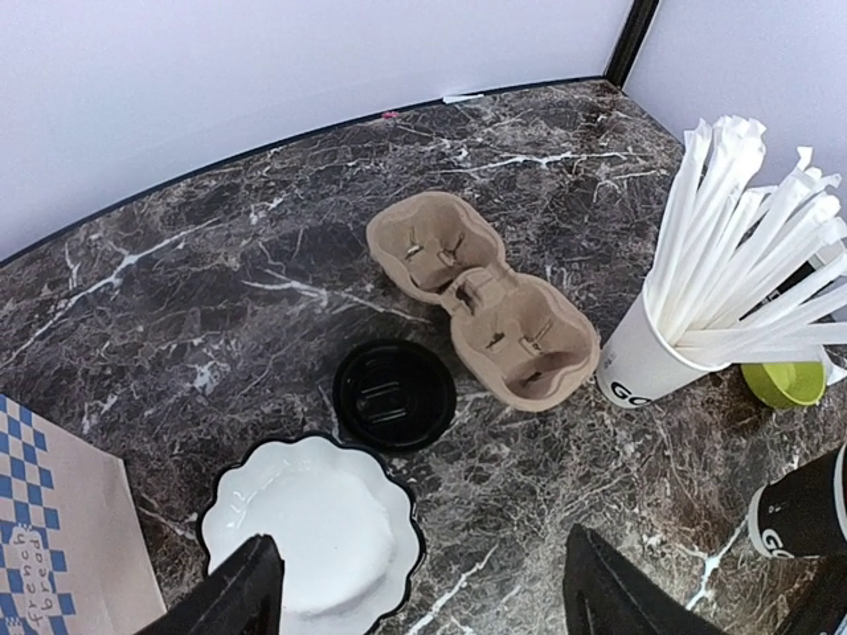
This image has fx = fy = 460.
Which side of the black lid is the cardboard cup carrier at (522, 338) not on, right or left?
left
A speaker who always confuses left and right asks for 'the right one' of the cardboard cup carrier and the black lid in this picture. Which do they actually want, the black lid or the cardboard cup carrier?
the black lid
